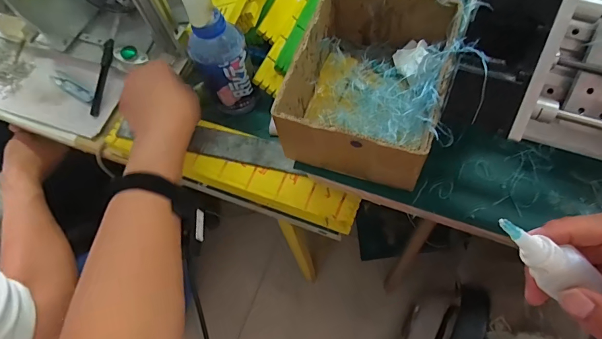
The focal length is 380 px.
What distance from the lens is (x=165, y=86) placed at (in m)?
0.47

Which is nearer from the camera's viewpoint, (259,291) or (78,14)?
(78,14)

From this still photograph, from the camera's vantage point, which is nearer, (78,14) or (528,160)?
(528,160)

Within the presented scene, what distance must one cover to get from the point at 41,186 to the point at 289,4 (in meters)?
0.48

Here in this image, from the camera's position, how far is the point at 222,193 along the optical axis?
54.0 cm

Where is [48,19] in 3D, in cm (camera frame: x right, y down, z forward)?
(-37.2, -22.3, 59.8)

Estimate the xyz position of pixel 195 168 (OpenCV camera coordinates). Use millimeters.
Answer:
(-134, -3, 511)

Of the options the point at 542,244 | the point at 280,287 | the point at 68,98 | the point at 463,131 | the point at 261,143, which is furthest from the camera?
the point at 280,287

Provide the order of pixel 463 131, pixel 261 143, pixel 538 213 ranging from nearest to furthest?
pixel 538 213
pixel 463 131
pixel 261 143

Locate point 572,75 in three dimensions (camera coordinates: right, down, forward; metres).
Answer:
(0.270, -0.094, 0.356)

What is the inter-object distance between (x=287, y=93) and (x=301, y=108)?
61mm

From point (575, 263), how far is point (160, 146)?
38.8cm

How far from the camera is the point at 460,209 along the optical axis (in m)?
0.40

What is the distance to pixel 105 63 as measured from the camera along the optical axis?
62.2cm

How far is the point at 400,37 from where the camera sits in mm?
467

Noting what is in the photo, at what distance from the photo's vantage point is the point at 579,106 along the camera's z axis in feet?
1.17

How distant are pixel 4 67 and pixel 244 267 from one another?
2.493 ft

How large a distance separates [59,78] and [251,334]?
810 mm

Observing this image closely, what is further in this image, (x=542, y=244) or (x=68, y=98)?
(x=68, y=98)

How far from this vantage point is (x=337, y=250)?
1.12 meters

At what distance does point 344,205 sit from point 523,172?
0.21 metres

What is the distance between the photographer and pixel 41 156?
66.8 cm

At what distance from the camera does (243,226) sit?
1.19 metres
